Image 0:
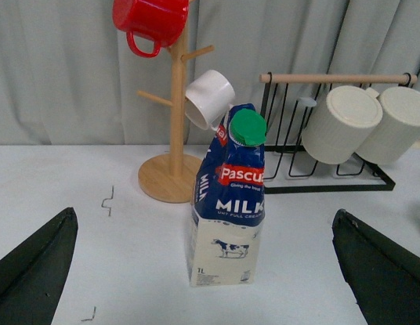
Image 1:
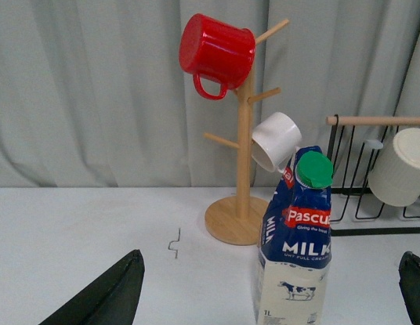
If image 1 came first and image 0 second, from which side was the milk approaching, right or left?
Right
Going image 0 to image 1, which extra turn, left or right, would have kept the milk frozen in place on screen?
Right
